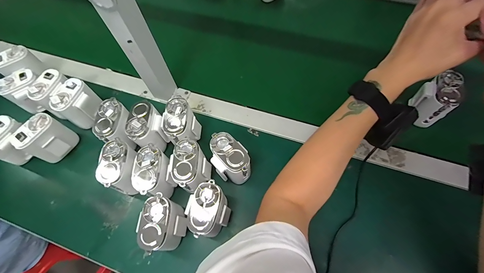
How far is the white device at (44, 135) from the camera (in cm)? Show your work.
Edge pixels: (21, 124), (66, 155)
Real size ≈ 9.6 cm
Apparent size = sqrt((66 - 21)^2 + (155 - 124)^2) = 55 px
Focal length ≈ 240 px
Distance = focal length * real size / apparent size = 240 * 9.6 / 55 = 41.9 cm
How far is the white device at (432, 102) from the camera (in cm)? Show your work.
Edge pixels: (413, 124), (464, 91)
Real size ≈ 10.5 cm
Apparent size = sqrt((464 - 413)^2 + (124 - 91)^2) = 61 px
Distance = focal length * real size / apparent size = 240 * 10.5 / 61 = 41.3 cm
